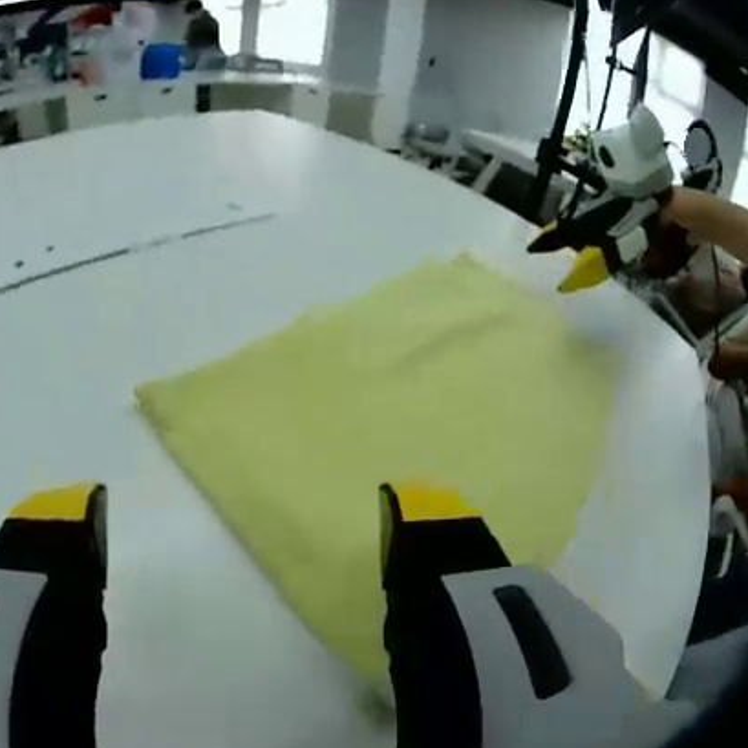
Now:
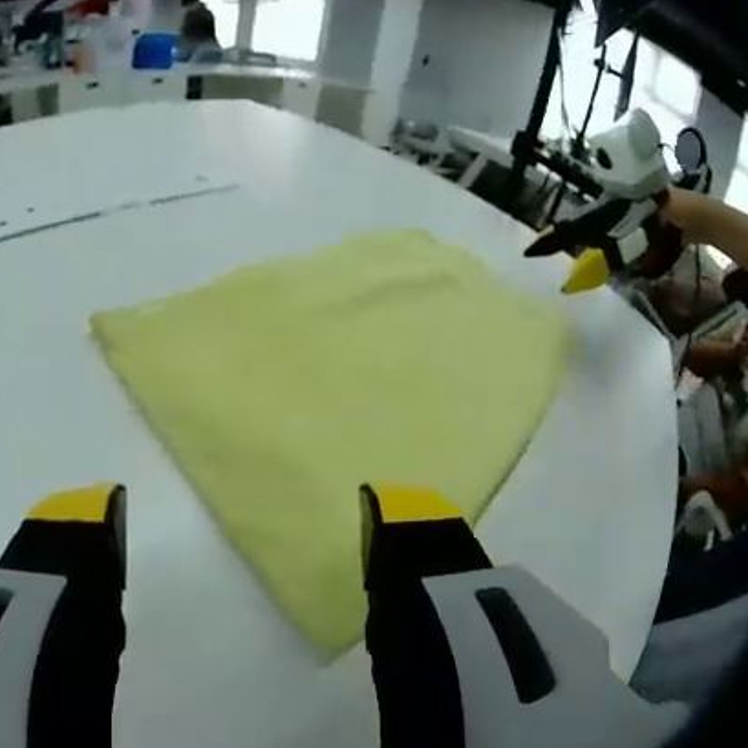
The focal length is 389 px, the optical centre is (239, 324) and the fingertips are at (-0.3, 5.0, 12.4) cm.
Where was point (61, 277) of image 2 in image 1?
[93, 332]
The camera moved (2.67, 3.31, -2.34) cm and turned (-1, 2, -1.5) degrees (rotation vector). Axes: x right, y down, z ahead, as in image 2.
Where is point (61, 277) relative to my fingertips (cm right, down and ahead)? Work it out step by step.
In image 1: (93, 332)
Lens distortion: too large to triangulate
Depth by eye ~ 27.3 cm
Right of the camera ~ -13.6 cm
Down from the camera ~ -3.6 cm
From the fingertips = (right, down, depth) - fingertips = (-13.6, -3.6, 27.3) - (-0.3, 5.0, 12.4) = (-13.3, -8.6, 14.9) cm
Between the fingers? no
